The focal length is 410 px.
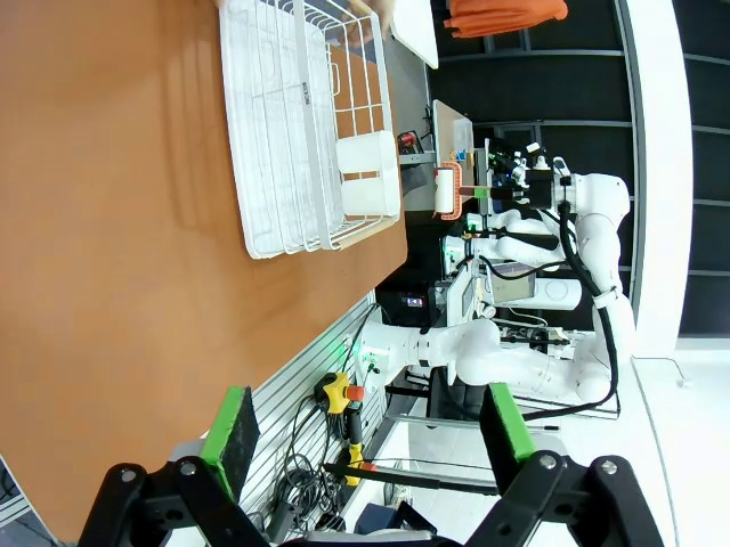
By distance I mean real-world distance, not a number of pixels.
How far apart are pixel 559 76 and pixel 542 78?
0.157 metres

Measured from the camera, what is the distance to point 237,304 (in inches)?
22.56

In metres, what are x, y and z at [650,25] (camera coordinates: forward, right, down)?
(2.447, 2.468, -2.194)

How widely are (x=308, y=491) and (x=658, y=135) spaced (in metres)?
3.719

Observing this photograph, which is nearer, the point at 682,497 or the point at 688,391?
the point at 682,497

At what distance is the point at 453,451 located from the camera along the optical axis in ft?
9.186

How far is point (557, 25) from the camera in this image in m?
2.851

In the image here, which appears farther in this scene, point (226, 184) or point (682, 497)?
point (682, 497)

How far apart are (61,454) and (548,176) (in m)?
0.964

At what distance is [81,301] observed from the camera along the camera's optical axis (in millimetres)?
340

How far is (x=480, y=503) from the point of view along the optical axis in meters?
2.295

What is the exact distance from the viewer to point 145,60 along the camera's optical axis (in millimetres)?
390

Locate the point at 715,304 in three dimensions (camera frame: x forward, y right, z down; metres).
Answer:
(3.028, 3.474, 0.250)

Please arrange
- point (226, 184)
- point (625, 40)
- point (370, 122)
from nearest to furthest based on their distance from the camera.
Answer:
1. point (226, 184)
2. point (370, 122)
3. point (625, 40)

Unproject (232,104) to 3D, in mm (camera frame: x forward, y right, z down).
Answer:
(531, -188, -249)

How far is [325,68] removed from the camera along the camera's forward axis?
0.782 meters

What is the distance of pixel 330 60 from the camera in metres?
0.803

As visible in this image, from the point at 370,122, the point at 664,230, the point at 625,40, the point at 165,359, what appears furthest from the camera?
the point at 664,230

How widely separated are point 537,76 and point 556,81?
167mm

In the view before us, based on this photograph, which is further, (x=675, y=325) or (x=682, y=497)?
(x=675, y=325)

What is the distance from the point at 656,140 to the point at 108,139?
3853 millimetres

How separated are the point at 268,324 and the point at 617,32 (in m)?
3.820

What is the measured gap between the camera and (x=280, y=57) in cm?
60.0
